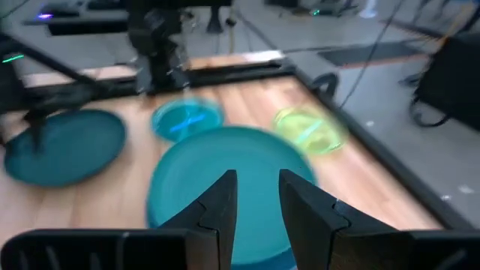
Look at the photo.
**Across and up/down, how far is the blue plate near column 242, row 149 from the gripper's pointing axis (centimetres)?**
You'd move 0.3 centimeters left and 11.7 centimeters down.

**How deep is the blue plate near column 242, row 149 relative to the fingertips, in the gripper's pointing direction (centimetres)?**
29.8 centimeters or so.

